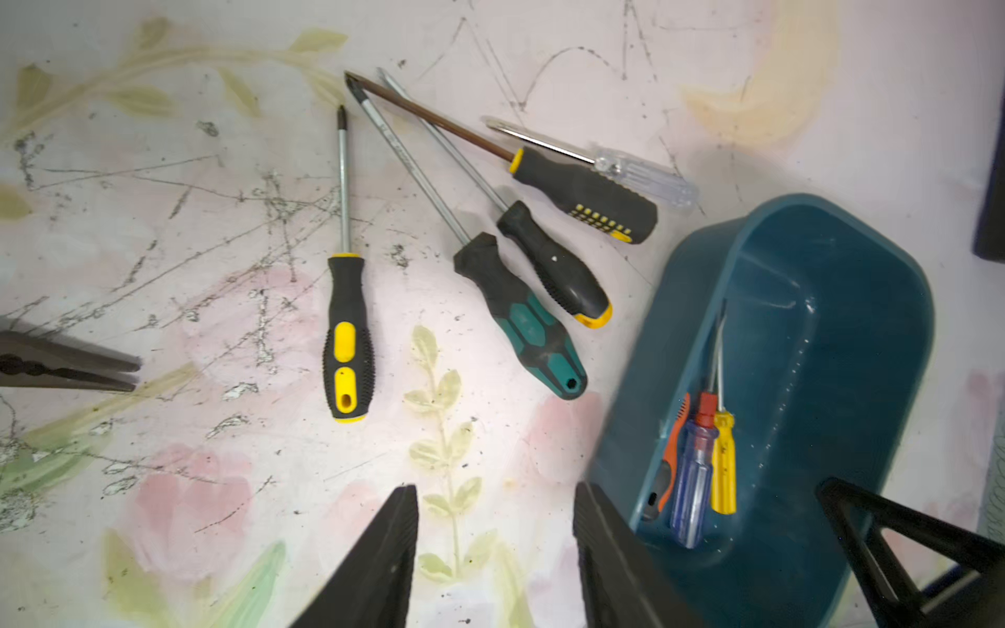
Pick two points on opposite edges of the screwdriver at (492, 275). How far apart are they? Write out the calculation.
True size: about 21.0 cm
Edges: (347, 73), (579, 396)
Apparent size = sqrt((579 - 347)^2 + (396 - 73)^2) = 398 px
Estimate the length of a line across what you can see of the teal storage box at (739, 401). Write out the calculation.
True size: about 17.9 cm
Edges: (631, 360), (891, 459)
Apparent size = sqrt((891 - 631)^2 + (459 - 360)^2) = 278 px
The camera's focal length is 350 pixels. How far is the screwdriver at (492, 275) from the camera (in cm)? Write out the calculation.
Distance from the camera = focal length * true size / apparent size = 350 * 21.0 / 398 = 18.5 cm
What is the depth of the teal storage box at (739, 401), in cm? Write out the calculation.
Distance from the camera = focal length * true size / apparent size = 350 * 17.9 / 278 = 22.5 cm
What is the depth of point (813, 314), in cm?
26.4
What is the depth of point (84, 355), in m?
0.17
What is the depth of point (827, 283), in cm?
24.4
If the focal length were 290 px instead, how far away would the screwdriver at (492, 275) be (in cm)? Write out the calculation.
Distance from the camera = focal length * true size / apparent size = 290 * 21.0 / 398 = 15.3 cm
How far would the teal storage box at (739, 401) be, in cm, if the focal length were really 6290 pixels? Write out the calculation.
Distance from the camera = focal length * true size / apparent size = 6290 * 17.9 / 278 = 405.0 cm
